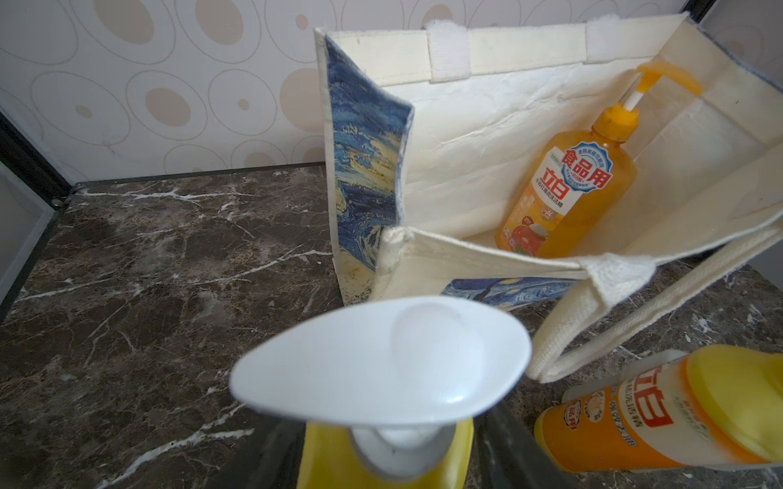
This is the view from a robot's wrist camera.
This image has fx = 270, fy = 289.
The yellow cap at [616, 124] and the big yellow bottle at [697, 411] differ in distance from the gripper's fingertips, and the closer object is the big yellow bottle.
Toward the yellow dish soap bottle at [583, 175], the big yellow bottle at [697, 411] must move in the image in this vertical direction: up.
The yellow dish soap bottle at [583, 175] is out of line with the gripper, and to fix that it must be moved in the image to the left.
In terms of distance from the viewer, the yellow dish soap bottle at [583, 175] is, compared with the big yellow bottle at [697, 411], farther.
